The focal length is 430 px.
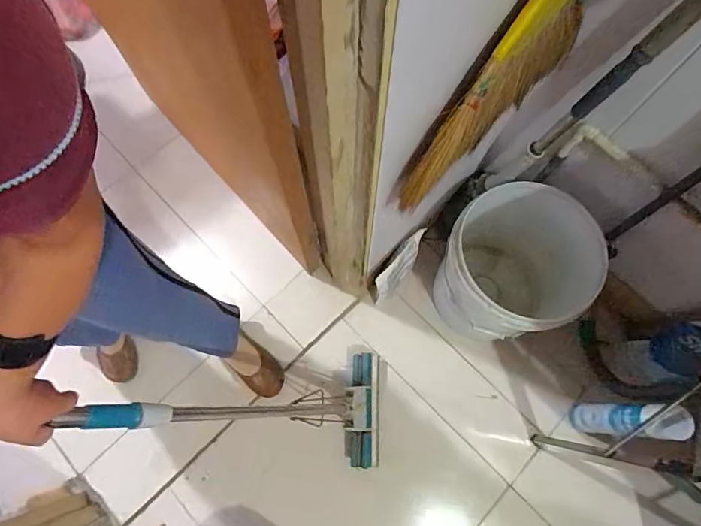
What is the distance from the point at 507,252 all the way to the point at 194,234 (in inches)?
33.36

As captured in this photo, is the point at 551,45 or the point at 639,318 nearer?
the point at 551,45

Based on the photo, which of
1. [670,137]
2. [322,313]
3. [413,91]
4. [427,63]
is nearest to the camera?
[427,63]

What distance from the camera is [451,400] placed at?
1.113 meters

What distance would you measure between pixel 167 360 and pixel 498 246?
899 millimetres

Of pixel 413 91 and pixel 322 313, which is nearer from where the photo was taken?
pixel 413 91

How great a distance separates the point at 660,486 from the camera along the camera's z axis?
1.024 meters

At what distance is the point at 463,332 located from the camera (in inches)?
45.57

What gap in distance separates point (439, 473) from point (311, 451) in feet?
1.063

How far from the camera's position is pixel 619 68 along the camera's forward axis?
67.8 cm

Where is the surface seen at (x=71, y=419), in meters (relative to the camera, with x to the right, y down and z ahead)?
(-0.333, 0.187, 0.510)

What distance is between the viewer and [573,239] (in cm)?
97.5

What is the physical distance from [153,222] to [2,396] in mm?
842

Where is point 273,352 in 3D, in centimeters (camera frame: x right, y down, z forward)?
(-20.5, 24.0, 114.5)

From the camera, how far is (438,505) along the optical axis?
104.7 cm

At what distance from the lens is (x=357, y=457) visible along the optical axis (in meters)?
1.015

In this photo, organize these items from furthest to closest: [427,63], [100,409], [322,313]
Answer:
[322,313], [100,409], [427,63]

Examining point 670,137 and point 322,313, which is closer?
point 670,137

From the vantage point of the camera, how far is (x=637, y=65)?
2.094ft

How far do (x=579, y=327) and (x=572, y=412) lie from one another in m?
0.229

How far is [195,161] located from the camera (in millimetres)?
1232

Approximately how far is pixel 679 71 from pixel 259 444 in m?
1.127

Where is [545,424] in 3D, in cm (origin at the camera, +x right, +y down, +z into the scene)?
(50.0, 41.2, 109.6)
